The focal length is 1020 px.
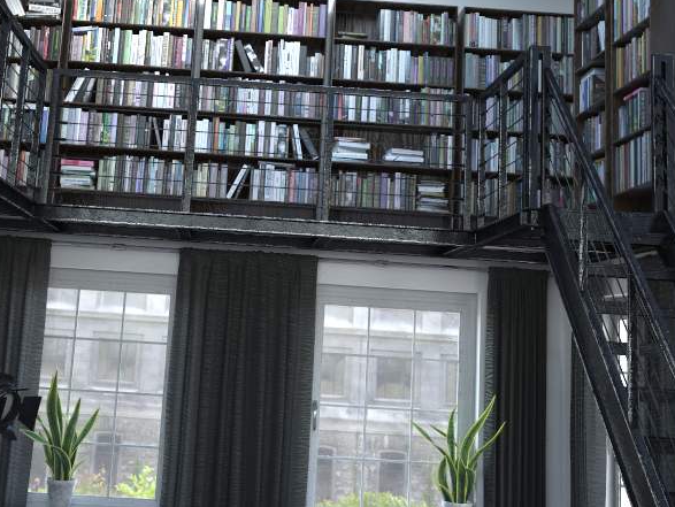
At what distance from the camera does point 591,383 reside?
171 inches

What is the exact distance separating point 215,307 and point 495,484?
2147 mm

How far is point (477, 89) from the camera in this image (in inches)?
274

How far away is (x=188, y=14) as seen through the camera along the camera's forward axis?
6811 mm

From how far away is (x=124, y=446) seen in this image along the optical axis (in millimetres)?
6926

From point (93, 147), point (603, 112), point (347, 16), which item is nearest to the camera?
point (603, 112)

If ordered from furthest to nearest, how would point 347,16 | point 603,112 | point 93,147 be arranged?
point 347,16, point 93,147, point 603,112

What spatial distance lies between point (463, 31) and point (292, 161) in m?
1.49

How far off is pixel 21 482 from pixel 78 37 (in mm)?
2940

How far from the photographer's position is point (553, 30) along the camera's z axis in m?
7.07

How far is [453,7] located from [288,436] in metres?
3.11

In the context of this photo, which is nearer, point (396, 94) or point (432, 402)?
point (396, 94)

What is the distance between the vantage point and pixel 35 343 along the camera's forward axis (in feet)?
21.9

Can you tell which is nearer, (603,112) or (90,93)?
(603,112)

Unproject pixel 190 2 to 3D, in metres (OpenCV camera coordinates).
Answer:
(-1.01, -1.71, 6.81)

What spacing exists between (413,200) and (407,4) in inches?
53.8

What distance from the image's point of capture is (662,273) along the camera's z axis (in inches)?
188

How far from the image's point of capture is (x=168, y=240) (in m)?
6.94

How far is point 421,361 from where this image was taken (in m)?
7.20

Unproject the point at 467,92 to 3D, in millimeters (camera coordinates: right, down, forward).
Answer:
(900, -1115, 7059)

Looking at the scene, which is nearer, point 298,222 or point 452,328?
point 298,222

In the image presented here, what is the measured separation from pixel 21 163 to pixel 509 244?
3188 millimetres

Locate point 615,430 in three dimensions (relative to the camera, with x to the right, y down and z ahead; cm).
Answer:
(106, 67, 411)
